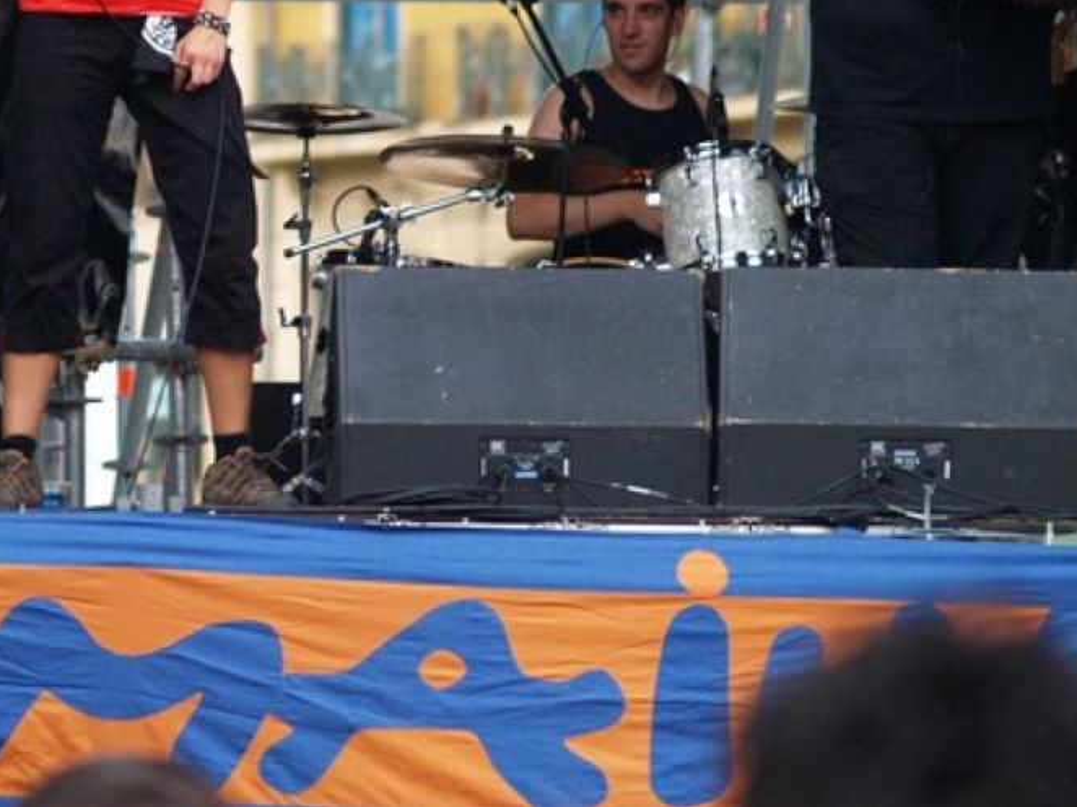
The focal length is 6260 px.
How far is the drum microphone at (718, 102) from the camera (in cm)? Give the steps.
Edge pixels: (714, 63), (723, 142)
Physical size across the line of sight: about 20.0 cm
Size in the image = sqrt((723 - 714)^2 + (142 - 63)^2) = 80 px
Depth = focal length * physical size / size in the image = 6260 * 20.0 / 80 = 1565.0 cm
